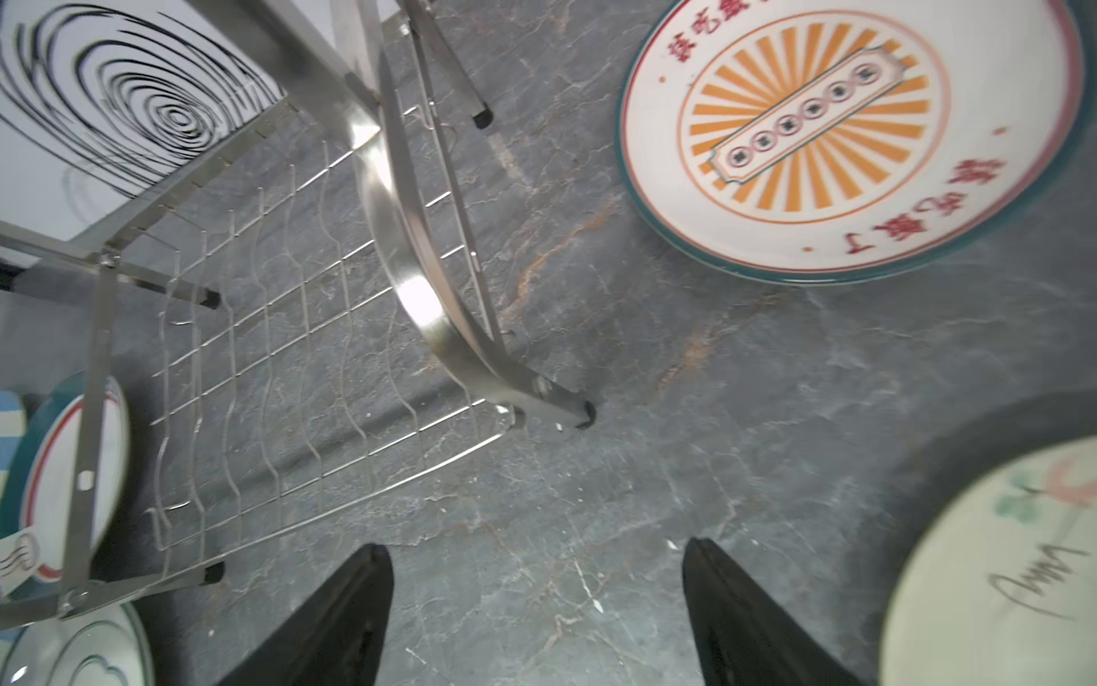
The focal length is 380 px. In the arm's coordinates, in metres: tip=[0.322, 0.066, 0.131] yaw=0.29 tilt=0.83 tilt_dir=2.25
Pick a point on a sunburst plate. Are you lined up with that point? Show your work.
Sunburst plate: pixel (849, 136)
Spot straight below the gripper: (620, 504)
Error right in the image: about 0.132 m
Error up in the image: about 0.173 m
Image right, in the arm's axes = (cos(yaw), sin(yaw)) = (cos(0.29), sin(0.29)) = (0.958, 0.286)
Image up, in the arm's axes = (-sin(yaw), cos(yaw)) = (-0.286, 0.958)
Move = error right * image right + error up * image up = 0.132 * (0.958, 0.286) + 0.173 * (-0.286, 0.958) = (0.077, 0.203) m
Goal = tip + move = (0.322, 0.066) + (0.077, 0.203) = (0.399, 0.269) m
Distance to move = sqrt(0.077^2 + 0.203^2) = 0.217 m
Lined up (within 0.02 m)? 0.217 >= 0.02, so no
